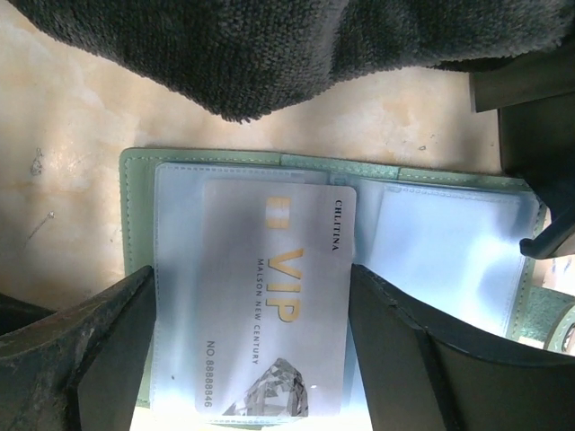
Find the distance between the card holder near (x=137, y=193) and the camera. 14.7 cm
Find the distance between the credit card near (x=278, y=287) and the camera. 14.4 cm
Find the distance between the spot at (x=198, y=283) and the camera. 14.0 cm
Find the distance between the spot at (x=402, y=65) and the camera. 10.5 cm
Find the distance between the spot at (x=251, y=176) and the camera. 14.1 cm
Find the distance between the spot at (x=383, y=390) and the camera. 10.8 cm
